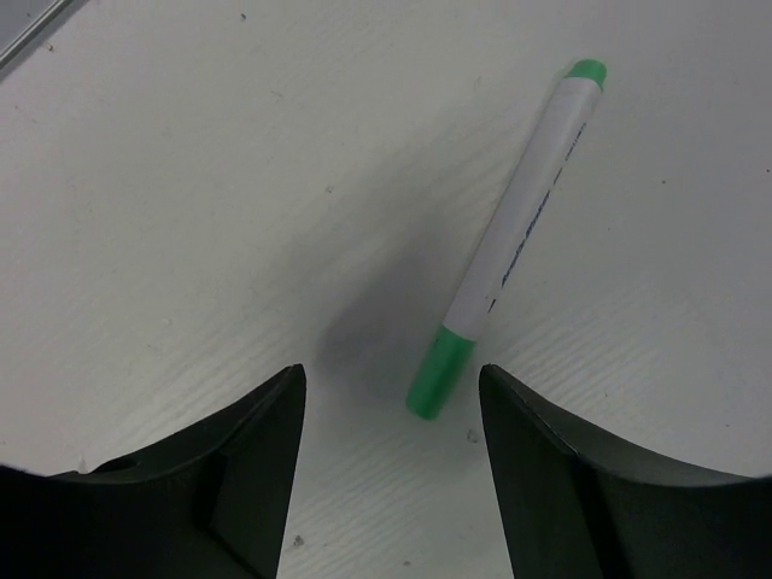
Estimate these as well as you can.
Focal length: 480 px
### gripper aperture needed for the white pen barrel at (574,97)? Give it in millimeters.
Close to 13 mm.

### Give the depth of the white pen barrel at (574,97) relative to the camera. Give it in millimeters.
About 153 mm from the camera.

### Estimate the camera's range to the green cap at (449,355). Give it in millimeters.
158 mm from the camera.

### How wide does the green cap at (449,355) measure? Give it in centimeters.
Around 1.3 cm, I'd say.

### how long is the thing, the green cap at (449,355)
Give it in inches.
About 1.2 in, I think.

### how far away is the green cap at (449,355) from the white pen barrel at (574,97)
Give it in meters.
Somewhere around 0.093 m.

